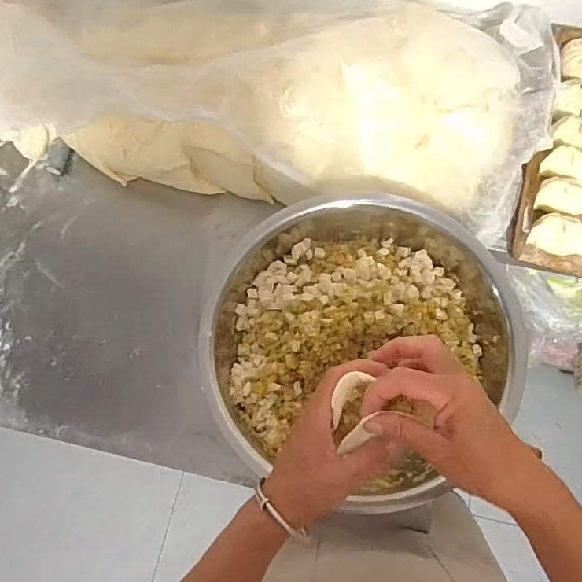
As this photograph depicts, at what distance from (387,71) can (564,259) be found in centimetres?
37.1

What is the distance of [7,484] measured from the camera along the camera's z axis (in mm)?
1445

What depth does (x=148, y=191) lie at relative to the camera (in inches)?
31.72

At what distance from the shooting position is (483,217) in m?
0.671

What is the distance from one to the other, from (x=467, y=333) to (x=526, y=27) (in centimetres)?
48.4

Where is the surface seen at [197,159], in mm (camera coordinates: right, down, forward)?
(-139, -198, 732)

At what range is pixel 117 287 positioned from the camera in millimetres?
767

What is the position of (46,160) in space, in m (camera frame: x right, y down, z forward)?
(-0.405, -0.217, 0.822)

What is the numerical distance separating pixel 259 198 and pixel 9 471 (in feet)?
4.070

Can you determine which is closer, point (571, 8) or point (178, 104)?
point (178, 104)

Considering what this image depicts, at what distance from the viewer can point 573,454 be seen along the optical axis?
4.329 ft

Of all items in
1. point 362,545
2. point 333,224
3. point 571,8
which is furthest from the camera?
point 571,8

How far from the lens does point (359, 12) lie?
75.0 cm

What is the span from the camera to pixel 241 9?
0.770 m

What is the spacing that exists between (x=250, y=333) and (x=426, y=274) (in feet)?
0.837

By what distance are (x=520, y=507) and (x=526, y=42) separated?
70.4 centimetres

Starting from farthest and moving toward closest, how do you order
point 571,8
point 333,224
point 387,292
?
point 571,8 > point 333,224 > point 387,292

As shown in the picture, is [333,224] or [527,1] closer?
[333,224]

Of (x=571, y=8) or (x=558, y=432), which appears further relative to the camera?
(x=558, y=432)

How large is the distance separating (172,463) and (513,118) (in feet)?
2.220

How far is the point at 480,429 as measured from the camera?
328 millimetres

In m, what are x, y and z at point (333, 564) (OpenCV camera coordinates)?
(0.045, 0.280, 0.475)

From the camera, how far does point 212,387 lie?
56.2 cm
